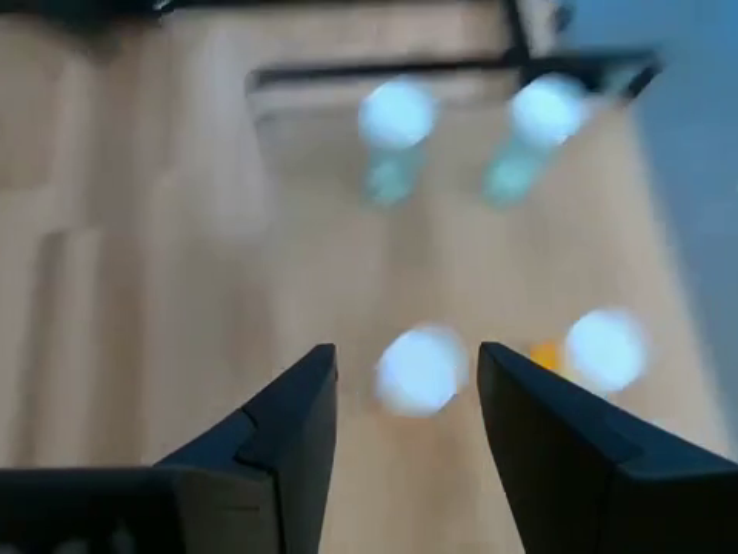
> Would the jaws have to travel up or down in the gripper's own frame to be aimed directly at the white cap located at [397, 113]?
up
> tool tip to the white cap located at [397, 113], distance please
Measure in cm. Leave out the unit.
11.9
